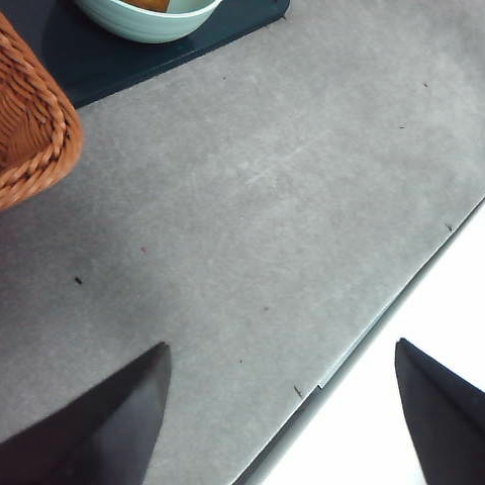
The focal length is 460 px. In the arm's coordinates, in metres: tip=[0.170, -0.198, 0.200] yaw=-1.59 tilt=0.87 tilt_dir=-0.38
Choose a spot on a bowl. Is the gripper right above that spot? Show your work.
Bowl: at (151, 15)
Spot straight below the gripper: (169, 412)
Gap right in the image ≈ -0.048 m
Gap up in the image ≈ 0.241 m
Image right, in the arm's axes = (cos(yaw), sin(yaw)) = (cos(-1.59), sin(-1.59)) = (-0.019, -1.000)
Image up, in the arm's axes = (-sin(yaw), cos(yaw)) = (1.000, -0.019)
Move = gap right * image right + gap up * image up = -0.048 * (-0.019, -1.000) + 0.241 * (1.000, -0.019) = (0.242, 0.043) m
New position = tip + move = (0.170, -0.198) + (0.242, 0.043) = (0.412, -0.155) m
Distance to move = sqrt(0.242^2 + 0.043^2) = 0.246 m
Lined up (within 0.02 m)? 0.246 >= 0.02, so no
